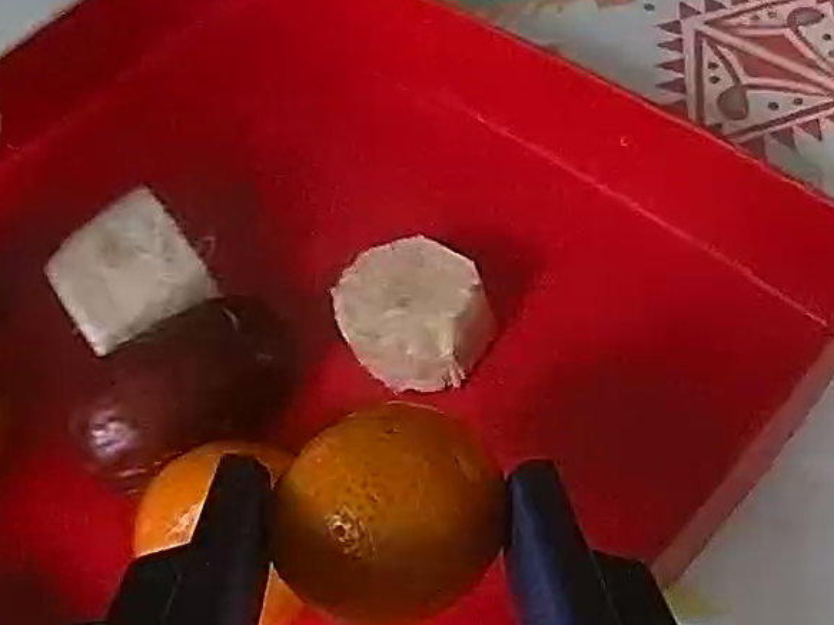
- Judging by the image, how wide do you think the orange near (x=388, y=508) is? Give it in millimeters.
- I'd estimate 33 mm.
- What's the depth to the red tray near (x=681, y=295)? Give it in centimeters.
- It's about 18.5 cm away.
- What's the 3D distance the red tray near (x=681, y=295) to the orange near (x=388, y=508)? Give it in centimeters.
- 10.2 cm
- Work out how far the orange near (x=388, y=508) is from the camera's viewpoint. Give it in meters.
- Its depth is about 0.111 m.
